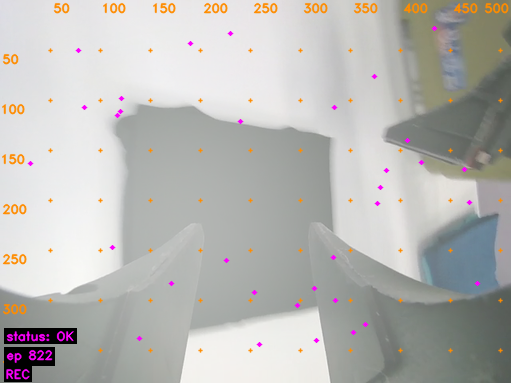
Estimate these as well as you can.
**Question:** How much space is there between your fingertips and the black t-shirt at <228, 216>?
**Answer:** approximately 203 millimeters

